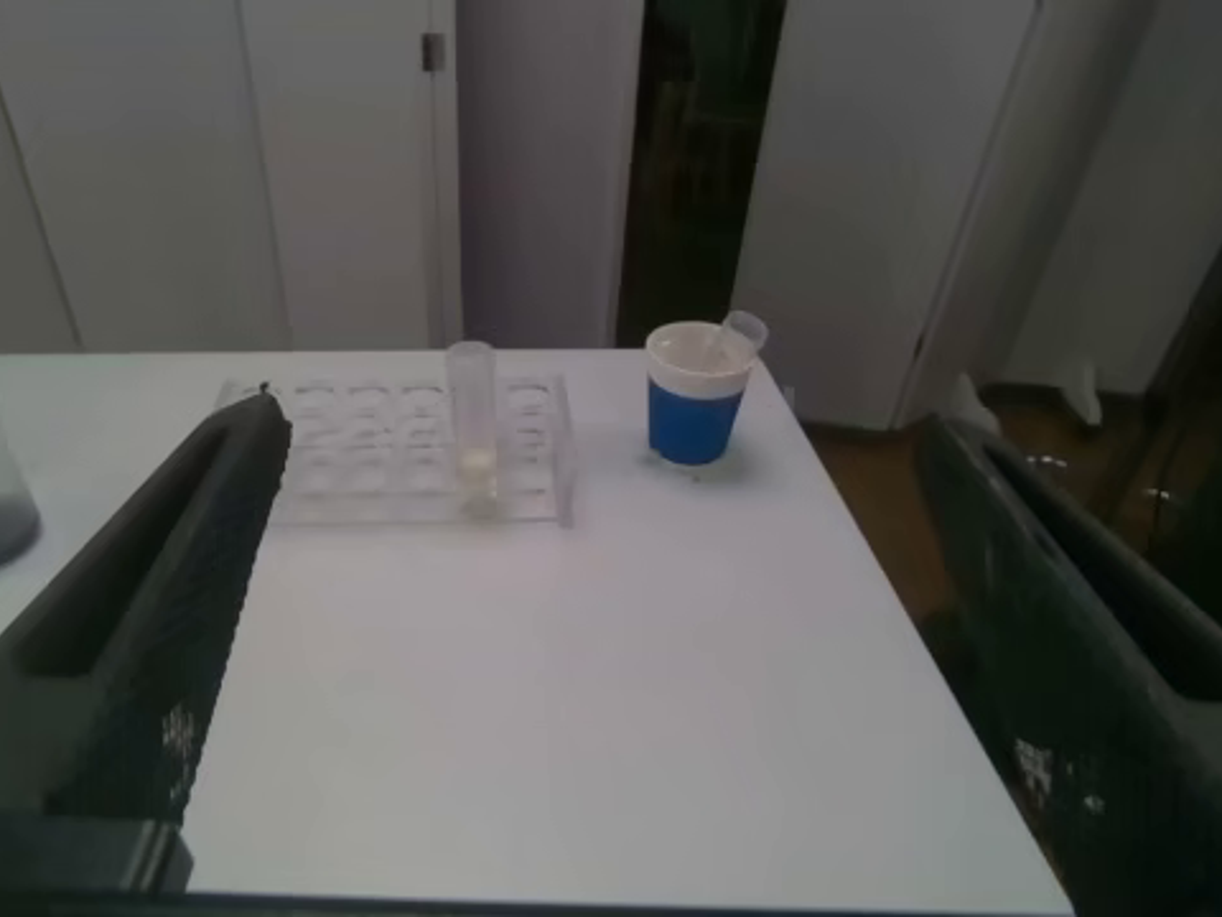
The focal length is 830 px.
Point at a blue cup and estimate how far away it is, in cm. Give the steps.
Position in the image: (703, 355)
Endpoints: (706, 324), (706, 462)
Apparent size = 462 − 324 = 138 px
Physical size ≈ 9.9 cm
Distance = focal length × physical size / apparent size = 830 × 9.9 / 138 = 59.5 cm
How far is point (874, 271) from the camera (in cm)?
159.6
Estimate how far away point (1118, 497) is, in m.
1.097
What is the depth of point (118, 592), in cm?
8.6
